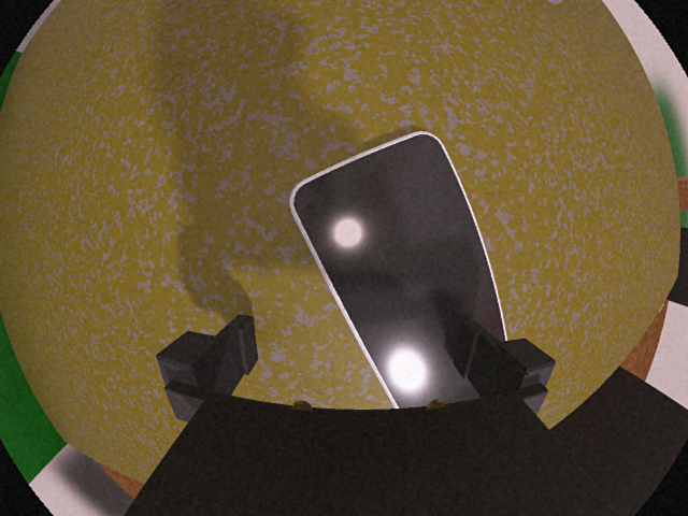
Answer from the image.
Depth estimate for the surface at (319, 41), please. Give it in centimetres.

approx. 9.1 cm

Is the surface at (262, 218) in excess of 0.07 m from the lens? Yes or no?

yes

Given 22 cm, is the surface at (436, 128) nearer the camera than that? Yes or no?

yes

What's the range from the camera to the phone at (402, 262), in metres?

approx. 0.100 m

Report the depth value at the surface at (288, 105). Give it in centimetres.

approx. 9.7 cm

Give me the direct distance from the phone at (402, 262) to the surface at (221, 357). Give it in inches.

approx. 3.2 in

